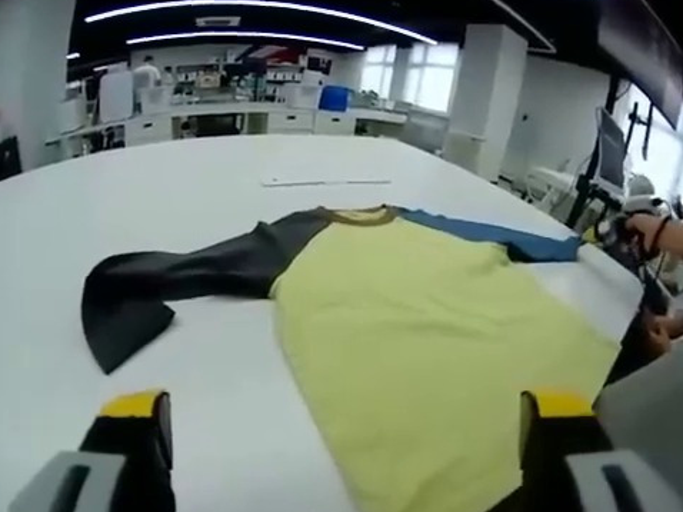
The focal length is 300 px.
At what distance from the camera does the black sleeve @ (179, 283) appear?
The depth is 27.1 cm.
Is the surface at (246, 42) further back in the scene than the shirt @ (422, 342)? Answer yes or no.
Yes
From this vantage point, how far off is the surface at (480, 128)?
About 379.4 cm.
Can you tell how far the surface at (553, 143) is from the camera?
378.4 cm or so.
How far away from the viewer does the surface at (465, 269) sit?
I'd say 38.1 cm.
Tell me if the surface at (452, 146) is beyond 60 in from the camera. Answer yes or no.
Yes
